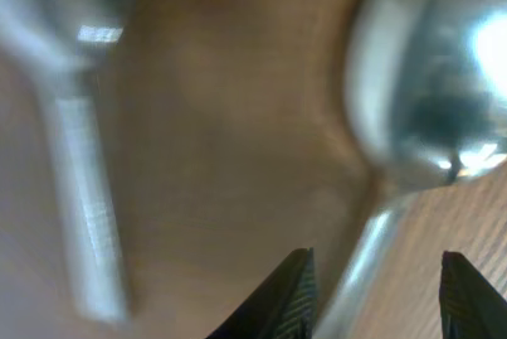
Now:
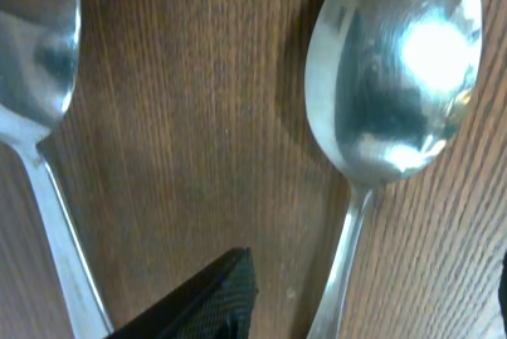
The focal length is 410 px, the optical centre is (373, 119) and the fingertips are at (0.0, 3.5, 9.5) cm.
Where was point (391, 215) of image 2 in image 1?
[430, 225]
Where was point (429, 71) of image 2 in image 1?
[505, 72]
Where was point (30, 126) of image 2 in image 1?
[67, 55]
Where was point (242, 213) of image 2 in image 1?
[267, 190]
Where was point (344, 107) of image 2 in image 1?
[397, 94]
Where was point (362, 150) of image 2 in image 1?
[411, 147]
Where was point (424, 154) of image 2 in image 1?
[480, 164]
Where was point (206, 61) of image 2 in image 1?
[258, 16]
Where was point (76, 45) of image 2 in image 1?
out of view
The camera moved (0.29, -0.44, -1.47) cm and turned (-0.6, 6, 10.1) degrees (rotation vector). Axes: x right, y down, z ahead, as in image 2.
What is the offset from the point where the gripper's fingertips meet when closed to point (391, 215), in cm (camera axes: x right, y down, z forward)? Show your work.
Same point in image 1: (430, 225)
Lens distortion: small
Corrected for the turn = (430, 225) rotated by (0.6, -6, -10.1) degrees = (404, 212)
Shift in x = 404 - 391 = 13 px
Pixels from centre = 404 - 373 = 31 px
Depth = (focal length * move right - pixels from centre * move ahead) / shift = (410 * 0.29 - 31 * (-1.47)) / 13 = (118.9 - (-45.57)) / 13 = 164.47 / 13 = 12.7 cm
Right of the camera = (x - centre x) * depth / focal length = (391 - 373) * 12.7 / 410 = 0.6 cm
Down from the camera = (y - centre y) * depth / focal length = (215 - 119) * 12.7 / 410 = 3.0 cm
Offset = (right, down, depth) - fingertips = (0.6, 3.0, 12.7) - (0.0, 3.5, 9.5) = (0.6, -0.5, 3.2) cm
Between the fingers? no
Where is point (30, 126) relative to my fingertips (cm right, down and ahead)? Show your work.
Same point in image 1: (67, 55)
Lens distortion: small
Corrected for the turn = (67, 55) rotated by (0.6, -6, -10.1) degrees = (-14, 108)
Shift in x = -14 - 30 = -44 px
Pixels from centre = -14 - 373 = -387 px
Depth = (focal length * move right - pixels from centre * move ahead) / shift = (410 * 0.29 - (-387) * (-1.47)) / (-44) = (118.9 - 568.89) / (-44) = -449.99 / (-44) = 10.2 cm
Right of the camera: about -8.7 cm
Down from the camera: about 0.2 cm
Offset = (right, down, depth) - fingertips = (-8.7, 0.2, 10.2) - (0.0, 3.5, 9.5) = (-8.7, -3.3, 0.7) cm
Between the fingers? no
